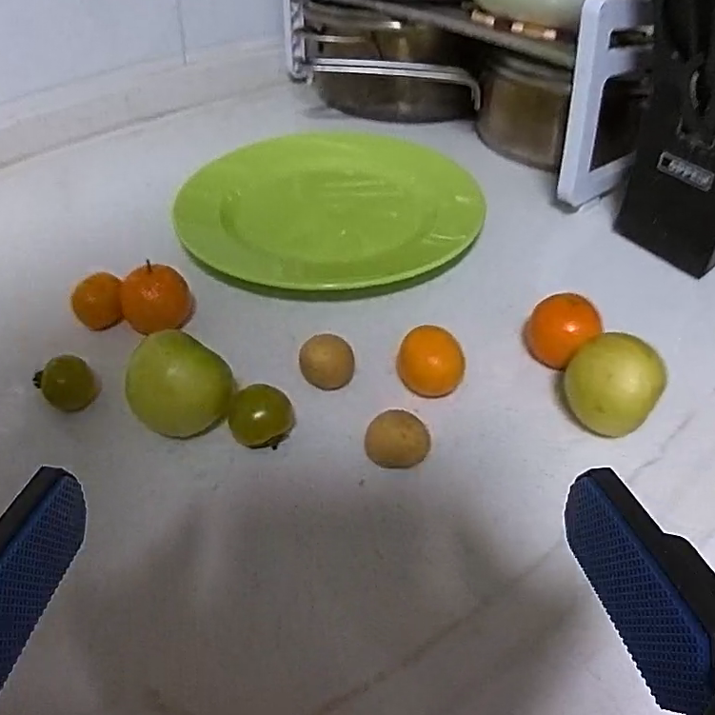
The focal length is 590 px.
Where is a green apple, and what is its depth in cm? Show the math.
Pixel: (182, 387)
Edges: (132, 354), (221, 419)
Apparent size = sqrt((221 - 132)^2 + (419 - 354)^2) = 110 px
Physical size: about 4.9 cm
Depth = focal length * physical size / apparent size = 590 * 4.9 / 110 = 26.3 cm
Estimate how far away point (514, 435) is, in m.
0.26
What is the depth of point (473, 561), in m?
0.21
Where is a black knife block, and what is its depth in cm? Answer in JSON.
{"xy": [700, 188], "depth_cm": 33.2}
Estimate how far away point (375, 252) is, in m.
0.38
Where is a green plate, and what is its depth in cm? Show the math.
Pixel: (319, 210)
Edges: (173, 211), (485, 211)
Apparent size = 485 - 173 = 312 px
Physical size: about 21.6 cm
Depth = focal length * physical size / apparent size = 590 * 21.6 / 312 = 40.8 cm
